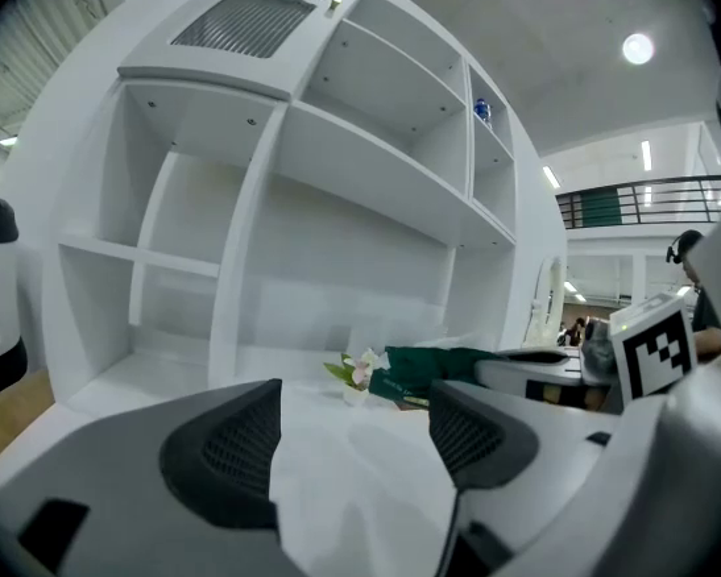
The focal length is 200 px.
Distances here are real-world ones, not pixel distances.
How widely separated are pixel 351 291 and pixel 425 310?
0.30 metres

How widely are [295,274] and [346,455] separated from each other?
16.98 inches

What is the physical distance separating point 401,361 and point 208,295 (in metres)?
0.48

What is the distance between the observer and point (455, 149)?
1.408ft

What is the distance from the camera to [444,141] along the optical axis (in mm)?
464

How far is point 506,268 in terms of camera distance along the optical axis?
55.4 centimetres

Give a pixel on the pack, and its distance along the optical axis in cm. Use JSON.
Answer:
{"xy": [440, 366], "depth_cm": 20.7}

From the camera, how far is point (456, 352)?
0.660 feet

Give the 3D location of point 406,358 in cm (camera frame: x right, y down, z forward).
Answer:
(5.8, 8.9, 24.0)

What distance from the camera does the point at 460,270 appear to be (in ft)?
2.35

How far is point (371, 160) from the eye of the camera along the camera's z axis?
1.074ft

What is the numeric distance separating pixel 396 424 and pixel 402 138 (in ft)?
2.71

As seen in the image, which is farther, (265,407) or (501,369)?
(501,369)

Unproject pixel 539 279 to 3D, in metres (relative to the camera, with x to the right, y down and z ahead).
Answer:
(1.288, -0.060, 1.156)

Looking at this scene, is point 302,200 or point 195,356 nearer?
point 195,356

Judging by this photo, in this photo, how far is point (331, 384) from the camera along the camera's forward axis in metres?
0.50

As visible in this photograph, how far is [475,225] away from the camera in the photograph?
19.59 inches

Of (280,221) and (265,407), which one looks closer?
(265,407)
